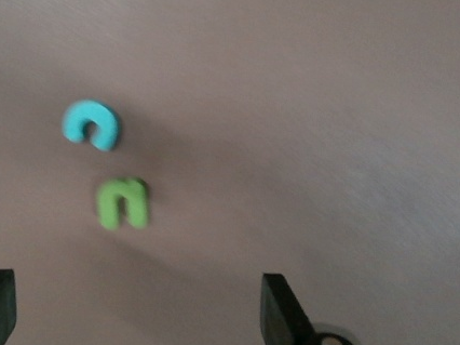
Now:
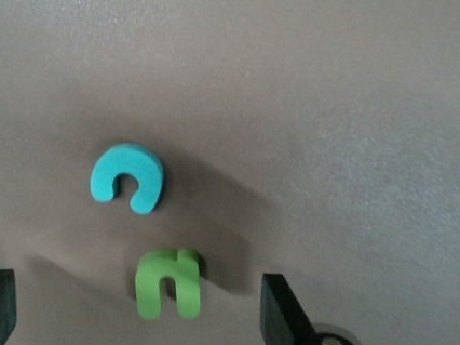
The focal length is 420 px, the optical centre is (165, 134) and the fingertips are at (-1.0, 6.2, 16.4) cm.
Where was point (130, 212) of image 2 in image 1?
[94, 150]
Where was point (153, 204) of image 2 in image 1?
[111, 146]
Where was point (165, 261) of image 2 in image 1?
[119, 185]
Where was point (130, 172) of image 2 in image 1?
[92, 118]
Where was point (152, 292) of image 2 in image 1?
[110, 207]
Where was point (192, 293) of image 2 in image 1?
[139, 208]
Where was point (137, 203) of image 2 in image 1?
[99, 143]
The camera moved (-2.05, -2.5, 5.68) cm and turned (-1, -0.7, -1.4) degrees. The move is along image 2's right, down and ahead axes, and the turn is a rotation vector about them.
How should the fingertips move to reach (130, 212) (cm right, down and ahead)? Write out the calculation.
Same point in image 1: (94, 150)
Lens distortion: small
With the camera's turn undone = (94, 150) rotated by (1, 0.7, 1.4) degrees = (99, 141)
Parallax in y = 141 - 212 = -71 px
Pixels from centre = 141 - 134 = 7 px
Depth = (focal length * move down - pixels from centre * move ahead) / parallax = (420 * (-2.5) - 7 * 5.68) / (-71) = (-1050 - 39.76) / (-71) = -1089.76 / (-71) = 15.3 cm
Right of the camera = (x - centre x) * depth / focal length = (130 - 165) * 15.3 / 420 = -1.3 cm
Down from the camera = (y - centre y) * depth / focal length = (212 - 134) * 15.3 / 420 = 2.8 cm
Offset = (right, down, depth) - fingertips = (-1.3, 2.8, 15.3) - (-1.0, 6.2, 16.4) = (-0.3, -3.4, -1.1) cm
Between the fingers? no
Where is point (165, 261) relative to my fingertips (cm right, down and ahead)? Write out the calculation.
Same point in image 1: (119, 185)
Lens distortion: small
With the camera's turn undone = (119, 185) rotated by (1, 0.7, 1.4) degrees = (123, 176)
Parallax in y = 176 - 261 = -85 px
Pixels from centre = 176 - 134 = 42 px
Depth = (focal length * move down - pixels from centre * move ahead) / parallax = (420 * (-2.5) - 42 * 5.68) / (-85) = (-1050 - 238.56) / (-85) = -1288.56 / (-85) = 15.2 cm
Right of the camera = (x - centre x) * depth / focal length = (165 - 165) * 15.2 / 420 = 0.0 cm
Down from the camera = (y - centre y) * depth / focal length = (261 - 134) * 15.2 / 420 = 4.6 cm
Offset = (right, down, depth) - fingertips = (0.0, 4.6, 15.2) - (-1.0, 6.2, 16.4) = (1.0, -1.6, -1.2) cm
Between the fingers? maybe
